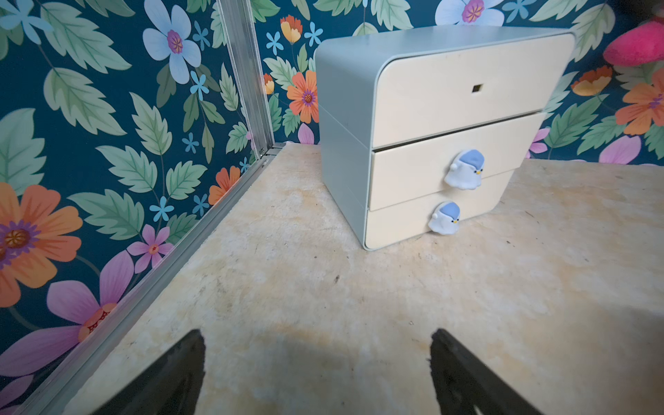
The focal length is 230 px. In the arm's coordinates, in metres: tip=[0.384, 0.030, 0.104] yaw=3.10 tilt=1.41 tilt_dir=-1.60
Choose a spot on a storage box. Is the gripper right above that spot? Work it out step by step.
Storage box: pixel (425, 94)
Where the gripper would land: (331, 414)
Error right in the image ≈ 0.073 m
Error up in the image ≈ 0.123 m
Image right, in the arm's axes = (cos(yaw), sin(yaw)) = (cos(3.10), sin(3.10)) = (-0.999, 0.042)
Image up, in the arm's axes = (-sin(yaw), cos(yaw)) = (-0.042, -0.999)
Move = error right × image right + error up × image up = 0.073 × (-0.999, 0.042) + 0.123 × (-0.042, -0.999) = (-0.078, -0.120) m
Goal = tip + move = (0.384, 0.030) + (-0.078, -0.120) = (0.306, -0.090) m
Length of the move = √((-0.078)² + (-0.120)²) = 0.143 m
Lined up (within 0.02 m)? 0.143 ≥ 0.02, so no
